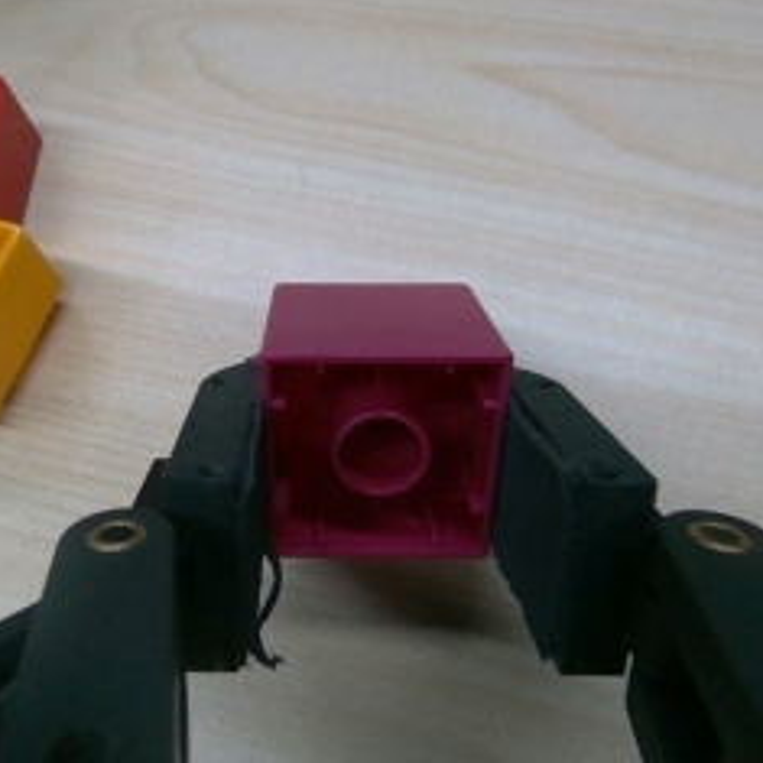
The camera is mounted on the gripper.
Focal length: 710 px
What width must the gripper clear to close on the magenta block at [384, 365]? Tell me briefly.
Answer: Looks like 2.9 cm.
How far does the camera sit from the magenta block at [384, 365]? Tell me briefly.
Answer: About 8.8 cm from the camera.
